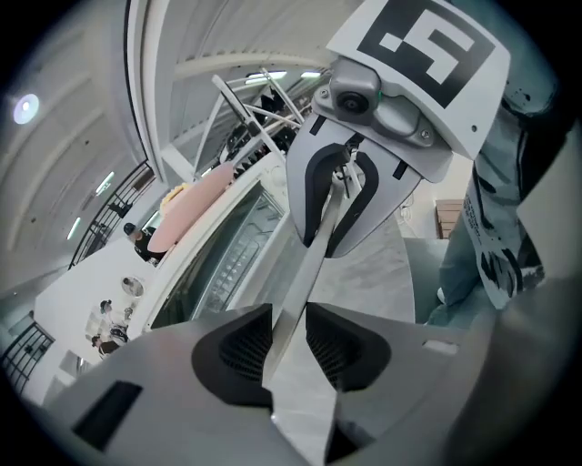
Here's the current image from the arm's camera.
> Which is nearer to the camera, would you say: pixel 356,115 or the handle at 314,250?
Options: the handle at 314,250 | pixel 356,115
pixel 356,115
